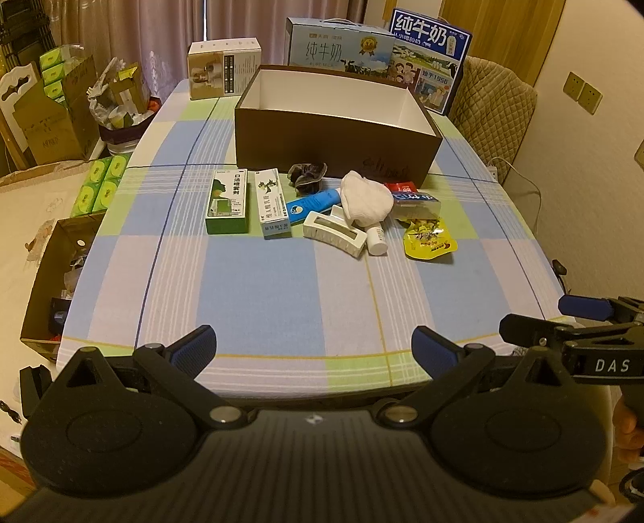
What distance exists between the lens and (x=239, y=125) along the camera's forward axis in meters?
0.436

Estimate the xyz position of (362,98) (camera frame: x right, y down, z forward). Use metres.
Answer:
(0.111, -0.364, 0.622)

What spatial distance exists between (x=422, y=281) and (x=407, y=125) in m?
0.387

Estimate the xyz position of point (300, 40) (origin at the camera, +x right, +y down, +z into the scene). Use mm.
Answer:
(-32, -529, 599)

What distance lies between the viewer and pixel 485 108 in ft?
2.731

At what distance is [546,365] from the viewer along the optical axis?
68 mm

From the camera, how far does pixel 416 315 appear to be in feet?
1.201

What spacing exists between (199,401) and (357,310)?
312 millimetres

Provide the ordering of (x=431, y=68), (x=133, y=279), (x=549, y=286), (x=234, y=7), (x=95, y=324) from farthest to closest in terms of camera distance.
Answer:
(x=234, y=7)
(x=431, y=68)
(x=549, y=286)
(x=133, y=279)
(x=95, y=324)

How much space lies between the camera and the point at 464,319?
0.368 metres

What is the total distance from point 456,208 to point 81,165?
1.274m

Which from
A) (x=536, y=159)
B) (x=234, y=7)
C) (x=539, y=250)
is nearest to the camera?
(x=539, y=250)

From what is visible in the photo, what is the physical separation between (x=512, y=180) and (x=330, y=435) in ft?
4.417

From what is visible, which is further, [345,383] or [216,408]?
[345,383]

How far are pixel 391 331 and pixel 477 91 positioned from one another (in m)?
0.909

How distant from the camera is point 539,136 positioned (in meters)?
0.845

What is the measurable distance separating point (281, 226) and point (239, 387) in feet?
0.702

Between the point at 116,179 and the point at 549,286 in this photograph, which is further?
the point at 116,179

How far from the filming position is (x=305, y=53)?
0.632m

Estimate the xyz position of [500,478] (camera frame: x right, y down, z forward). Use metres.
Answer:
(0.034, 0.040, 0.035)

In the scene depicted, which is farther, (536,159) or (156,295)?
(536,159)

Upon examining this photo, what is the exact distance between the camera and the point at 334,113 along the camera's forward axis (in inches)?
25.87

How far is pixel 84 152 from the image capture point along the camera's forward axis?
941mm
